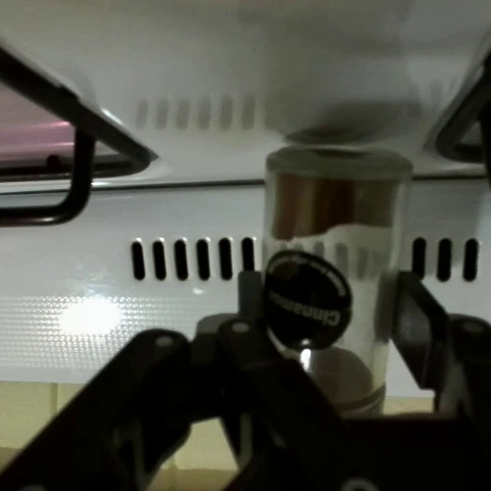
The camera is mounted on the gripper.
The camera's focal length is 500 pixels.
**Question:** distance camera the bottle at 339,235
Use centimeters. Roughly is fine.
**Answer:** 14 cm

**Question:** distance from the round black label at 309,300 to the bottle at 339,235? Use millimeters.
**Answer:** 20 mm

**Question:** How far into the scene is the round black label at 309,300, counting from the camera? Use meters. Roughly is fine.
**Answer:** 0.14 m

